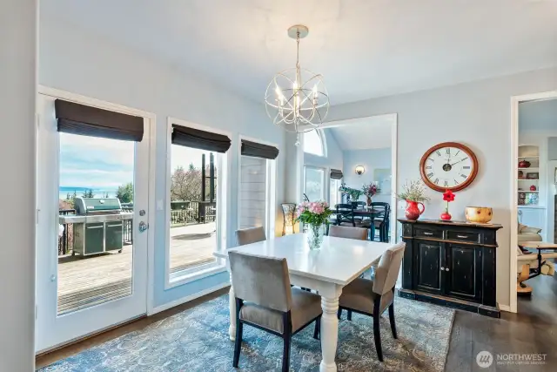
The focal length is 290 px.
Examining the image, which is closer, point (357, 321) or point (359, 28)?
point (359, 28)

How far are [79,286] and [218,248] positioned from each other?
164 centimetres

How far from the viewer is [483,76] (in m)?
3.42

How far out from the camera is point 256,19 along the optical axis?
2307 millimetres

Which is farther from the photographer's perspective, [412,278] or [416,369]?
[412,278]

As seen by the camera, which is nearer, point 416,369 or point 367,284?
point 416,369

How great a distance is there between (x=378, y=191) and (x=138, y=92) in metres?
7.42

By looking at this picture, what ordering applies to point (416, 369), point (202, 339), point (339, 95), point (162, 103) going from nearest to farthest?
point (416, 369)
point (202, 339)
point (162, 103)
point (339, 95)

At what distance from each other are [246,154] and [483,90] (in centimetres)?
310

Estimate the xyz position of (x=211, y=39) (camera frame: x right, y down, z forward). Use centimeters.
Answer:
(-60, -131, 263)

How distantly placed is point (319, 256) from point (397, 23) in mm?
1982

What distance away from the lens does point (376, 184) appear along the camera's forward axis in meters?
8.92

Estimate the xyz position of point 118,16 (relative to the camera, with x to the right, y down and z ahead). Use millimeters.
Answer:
(-1244, -1322, 2283)

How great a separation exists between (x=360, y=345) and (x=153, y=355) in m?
1.71

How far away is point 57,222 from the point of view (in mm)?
2422

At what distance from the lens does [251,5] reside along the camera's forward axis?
2135mm

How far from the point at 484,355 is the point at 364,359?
1.00 m

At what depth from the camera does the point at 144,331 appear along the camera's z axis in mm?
2715

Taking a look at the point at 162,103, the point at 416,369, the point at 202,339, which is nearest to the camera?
the point at 416,369

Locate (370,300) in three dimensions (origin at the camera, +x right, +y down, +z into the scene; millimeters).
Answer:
(730, 913, 2330)

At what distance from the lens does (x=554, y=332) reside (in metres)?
2.76

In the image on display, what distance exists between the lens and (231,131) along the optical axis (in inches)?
157

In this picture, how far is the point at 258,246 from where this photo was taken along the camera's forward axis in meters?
2.73
